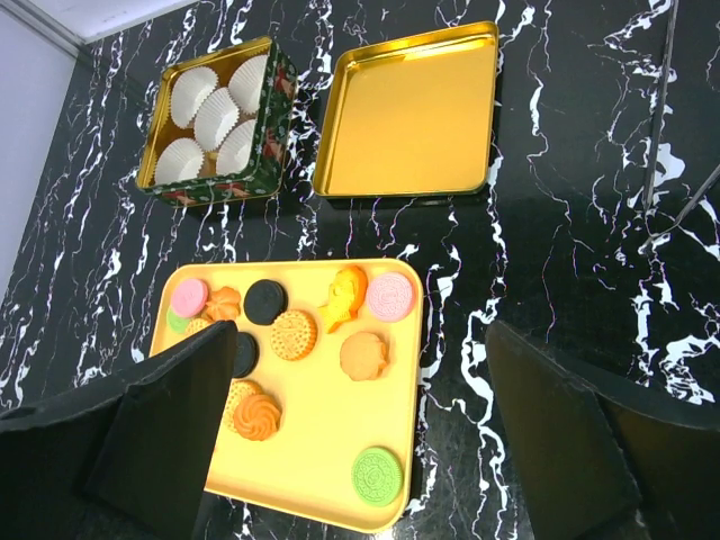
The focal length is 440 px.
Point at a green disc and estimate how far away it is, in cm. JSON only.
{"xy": [376, 467], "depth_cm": 34.9}
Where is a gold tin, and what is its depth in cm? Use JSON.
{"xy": [408, 115], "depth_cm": 44.0}
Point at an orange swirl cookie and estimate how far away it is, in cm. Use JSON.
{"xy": [255, 416], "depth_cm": 39.5}
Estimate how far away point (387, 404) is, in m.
0.367
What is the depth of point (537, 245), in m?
0.354
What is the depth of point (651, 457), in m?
0.064
